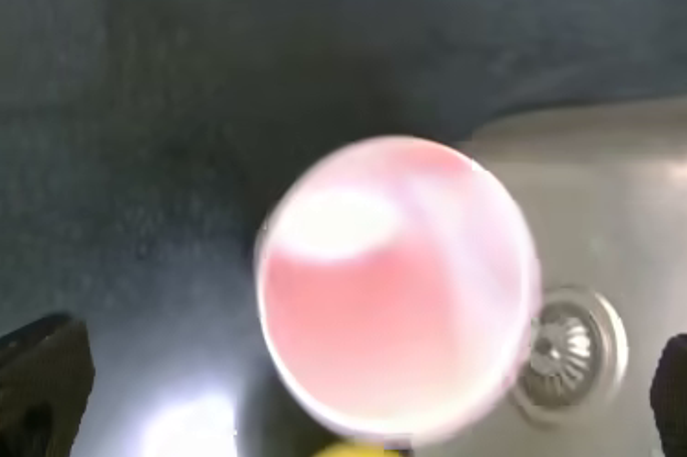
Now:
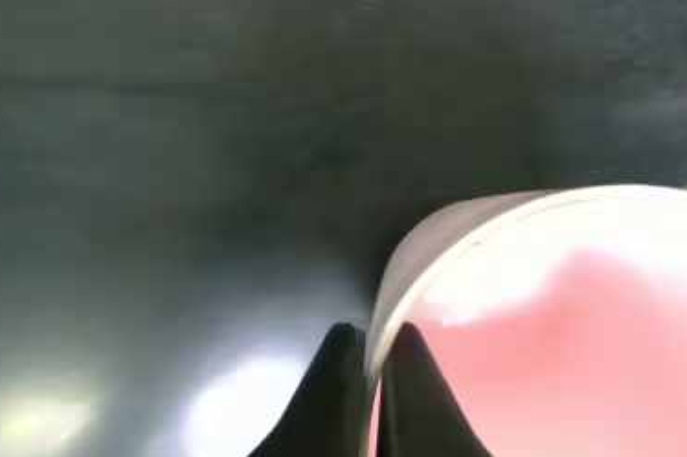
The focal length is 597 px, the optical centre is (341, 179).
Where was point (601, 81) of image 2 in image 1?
[383, 68]
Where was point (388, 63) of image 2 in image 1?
[212, 70]
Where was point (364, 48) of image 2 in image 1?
[191, 60]
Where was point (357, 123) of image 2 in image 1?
[192, 120]
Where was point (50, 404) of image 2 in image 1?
out of view
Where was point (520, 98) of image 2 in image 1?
[321, 87]
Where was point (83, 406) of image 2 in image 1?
out of view
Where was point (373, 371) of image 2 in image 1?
on the gripper
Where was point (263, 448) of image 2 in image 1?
on the gripper
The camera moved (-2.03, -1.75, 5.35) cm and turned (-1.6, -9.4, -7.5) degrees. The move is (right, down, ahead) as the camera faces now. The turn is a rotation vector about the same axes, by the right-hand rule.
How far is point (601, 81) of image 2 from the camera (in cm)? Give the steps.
Match in image 1: (383, 68)
Lens distortion: small
Corrected for the turn = (383, 68) rotated by (1.6, 9.4, 7.5) degrees = (500, 61)
Parallax in x = 500 - 601 = -101 px
Pixels from centre = 500 - 341 = 159 px
Depth = (focal length × move right - pixels from centre × move ahead) / parallax = (597 × (-2.03) - 159 × 5.35) / (-101) = (-1211.91 - 850.65) / (-101) = -2062.56 / (-101) = 20.4 cm
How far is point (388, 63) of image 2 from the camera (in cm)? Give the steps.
Match in image 1: (212, 70)
Lens distortion: small
Corrected for the turn = (212, 70) rotated by (1.6, 9.4, 7.5) degrees = (327, 46)
Parallax in x = 327 - 388 = -61 px
Pixels from centre = 327 - 341 = -14 px
Depth = (focal length × move right - pixels from centre × move ahead) / parallax = (597 × (-2.03) - (-14) × 5.35) / (-61) = (-1211.91 - (-74.9)) / (-61) = -1137.01 / (-61) = 18.6 cm
